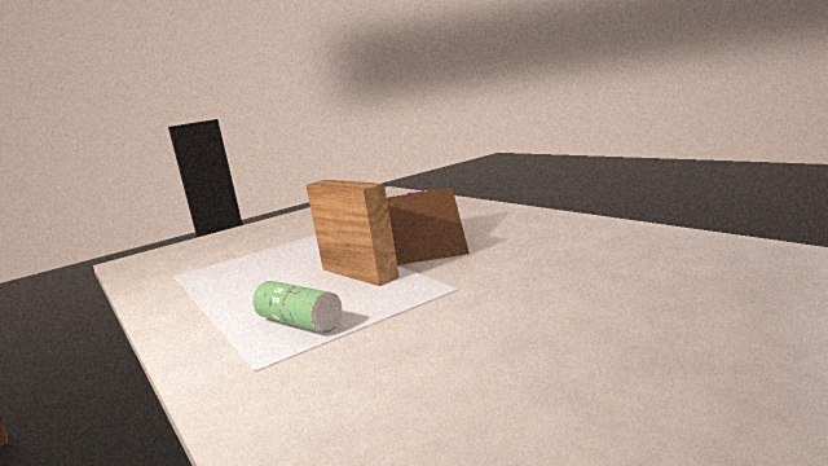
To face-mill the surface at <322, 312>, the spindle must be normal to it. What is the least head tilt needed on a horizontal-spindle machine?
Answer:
Approx. 1°.
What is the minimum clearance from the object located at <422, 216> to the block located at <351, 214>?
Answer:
Approx. 31 millimetres.
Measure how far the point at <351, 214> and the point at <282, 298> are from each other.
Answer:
Approx. 184 millimetres.
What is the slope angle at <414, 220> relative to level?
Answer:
Approx. 32°.
